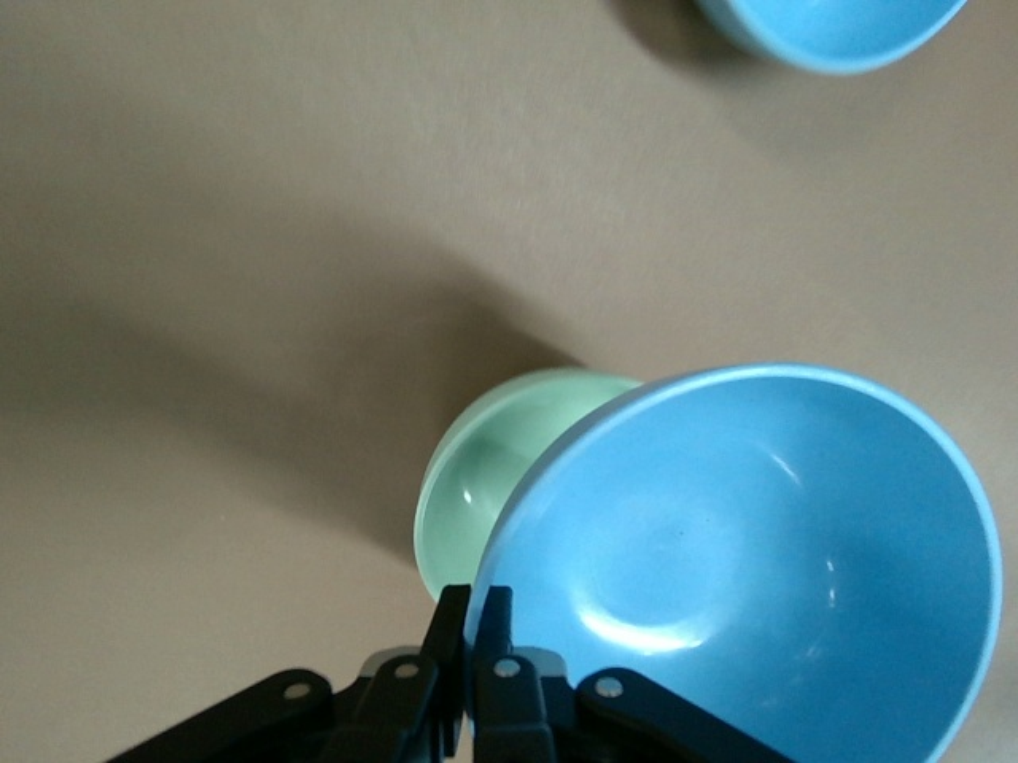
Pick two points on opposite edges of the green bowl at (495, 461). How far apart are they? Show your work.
Real size: about 10.9 cm
Edges: (415, 558), (576, 367)
Apparent size = sqrt((576 - 415)^2 + (558 - 367)^2) = 250 px
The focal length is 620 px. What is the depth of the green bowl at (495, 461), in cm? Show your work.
Distance from the camera = focal length * real size / apparent size = 620 * 10.9 / 250 = 27.0 cm
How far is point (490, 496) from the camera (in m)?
0.292
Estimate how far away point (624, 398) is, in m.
0.142
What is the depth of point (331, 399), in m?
0.278
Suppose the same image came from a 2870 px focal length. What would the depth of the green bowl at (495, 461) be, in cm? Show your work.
Distance from the camera = focal length * real size / apparent size = 2870 * 10.9 / 250 = 125.1 cm
